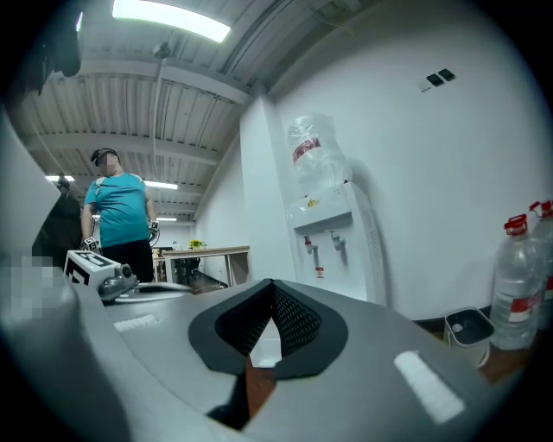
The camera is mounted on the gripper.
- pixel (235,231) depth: 2.114 m
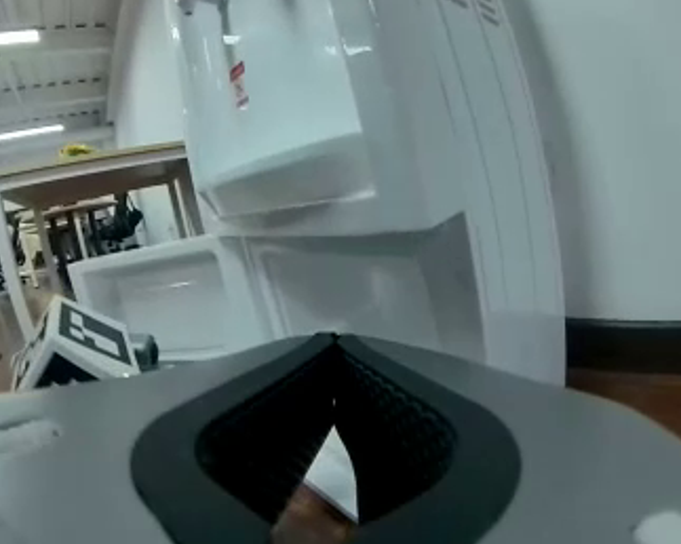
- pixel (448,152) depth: 0.171 m
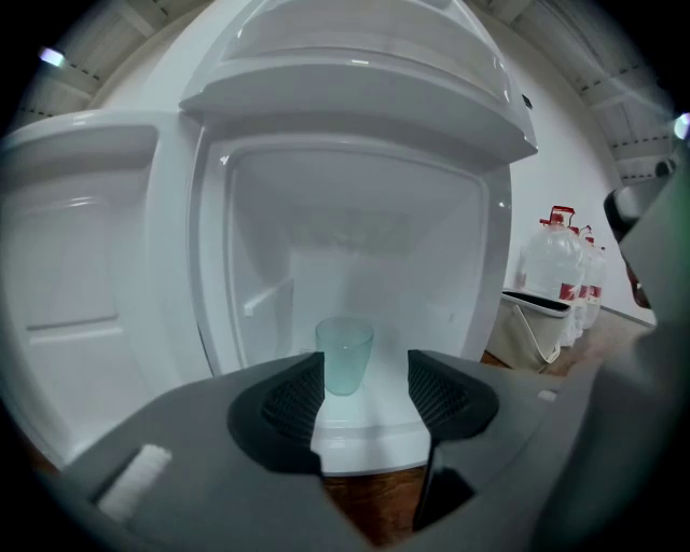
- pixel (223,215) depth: 0.116 m
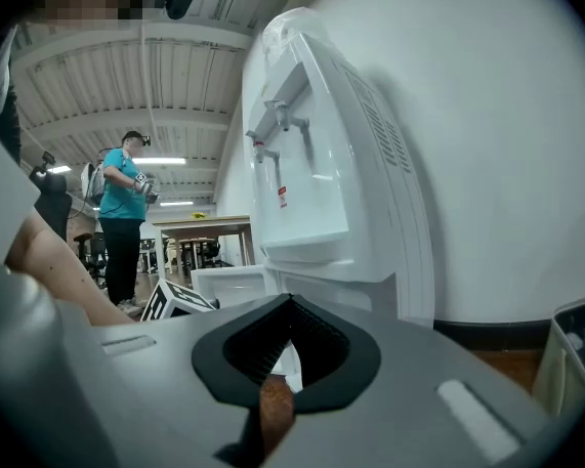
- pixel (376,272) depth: 0.148 m
